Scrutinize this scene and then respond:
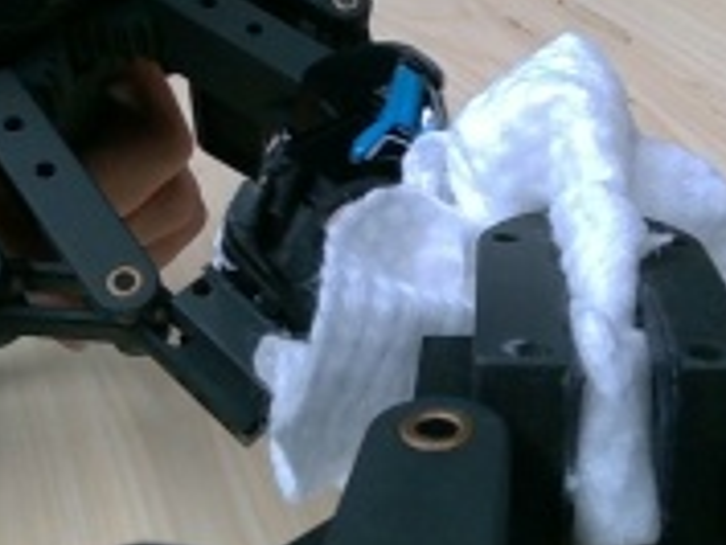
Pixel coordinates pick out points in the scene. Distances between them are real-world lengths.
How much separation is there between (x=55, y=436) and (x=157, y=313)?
0.599 ft

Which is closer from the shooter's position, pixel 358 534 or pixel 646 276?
pixel 358 534

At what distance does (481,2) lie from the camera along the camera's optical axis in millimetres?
417

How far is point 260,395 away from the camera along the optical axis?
13.8 cm

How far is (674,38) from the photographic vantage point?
34.0 centimetres

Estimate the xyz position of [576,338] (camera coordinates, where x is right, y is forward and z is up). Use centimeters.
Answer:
(2.1, 8.6, -0.6)

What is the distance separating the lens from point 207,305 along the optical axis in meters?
0.140

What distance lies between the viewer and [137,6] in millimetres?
166

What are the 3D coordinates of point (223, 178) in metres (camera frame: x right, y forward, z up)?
(-0.056, 0.378, 0.039)

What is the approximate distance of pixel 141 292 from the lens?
5.47 inches

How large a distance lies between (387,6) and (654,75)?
0.164m

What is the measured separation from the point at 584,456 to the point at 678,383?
0.012m

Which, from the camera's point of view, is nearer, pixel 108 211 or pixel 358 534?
pixel 358 534

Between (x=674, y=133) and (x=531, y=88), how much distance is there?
0.206 meters

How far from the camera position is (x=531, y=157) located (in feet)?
0.361

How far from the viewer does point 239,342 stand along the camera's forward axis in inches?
5.46

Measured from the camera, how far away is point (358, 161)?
15.0 cm

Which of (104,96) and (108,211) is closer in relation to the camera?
(108,211)

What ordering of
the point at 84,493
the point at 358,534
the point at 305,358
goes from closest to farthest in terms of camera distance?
the point at 358,534 < the point at 305,358 < the point at 84,493

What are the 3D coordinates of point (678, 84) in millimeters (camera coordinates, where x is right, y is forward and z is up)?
(119, 318, 71)

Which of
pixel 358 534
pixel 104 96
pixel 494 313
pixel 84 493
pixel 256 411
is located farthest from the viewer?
pixel 84 493

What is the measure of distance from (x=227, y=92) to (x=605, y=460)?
117 millimetres
